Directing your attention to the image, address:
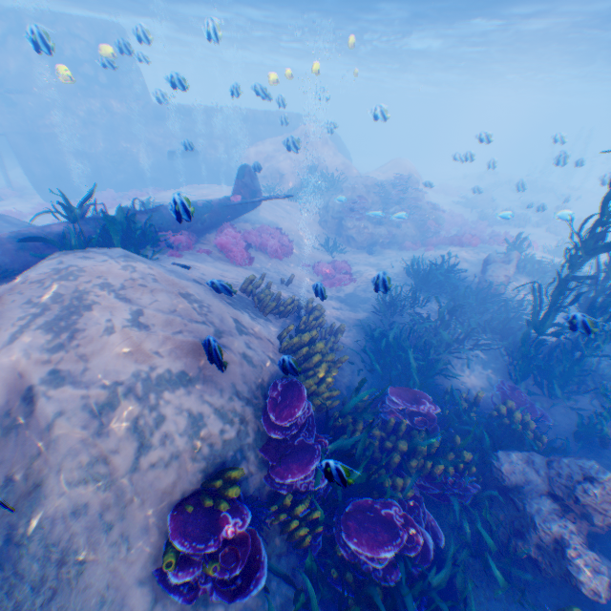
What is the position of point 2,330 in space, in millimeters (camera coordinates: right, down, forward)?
(-4077, 340, 4109)

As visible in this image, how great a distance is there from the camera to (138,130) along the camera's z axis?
75.7 feet

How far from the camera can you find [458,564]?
5121mm

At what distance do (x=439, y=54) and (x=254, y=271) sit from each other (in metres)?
34.6

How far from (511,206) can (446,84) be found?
2995cm

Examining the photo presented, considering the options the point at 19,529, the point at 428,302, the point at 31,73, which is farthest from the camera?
the point at 31,73

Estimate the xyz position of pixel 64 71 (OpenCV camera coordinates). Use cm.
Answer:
(-852, -828, 1080)

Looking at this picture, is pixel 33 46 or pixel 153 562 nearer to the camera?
pixel 153 562

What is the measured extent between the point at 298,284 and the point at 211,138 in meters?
20.0

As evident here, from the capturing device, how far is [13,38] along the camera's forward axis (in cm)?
2028

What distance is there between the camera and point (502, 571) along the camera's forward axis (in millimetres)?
5086

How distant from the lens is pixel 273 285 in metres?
10.3

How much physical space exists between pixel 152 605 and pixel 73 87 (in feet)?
100

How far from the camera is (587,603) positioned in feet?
15.6

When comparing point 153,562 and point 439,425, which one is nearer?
point 153,562

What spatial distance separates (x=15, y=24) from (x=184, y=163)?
12.5 m

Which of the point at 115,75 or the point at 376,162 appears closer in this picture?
the point at 115,75

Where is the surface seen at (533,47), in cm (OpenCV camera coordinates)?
(1882, -2134, 2525)

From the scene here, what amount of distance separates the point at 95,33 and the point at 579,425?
33860 mm

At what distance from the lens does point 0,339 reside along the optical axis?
4.04 meters

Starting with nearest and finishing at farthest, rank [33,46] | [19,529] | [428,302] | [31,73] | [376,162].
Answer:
[19,529]
[33,46]
[428,302]
[31,73]
[376,162]

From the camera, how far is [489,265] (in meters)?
12.4

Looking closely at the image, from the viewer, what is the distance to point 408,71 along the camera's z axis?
133 ft
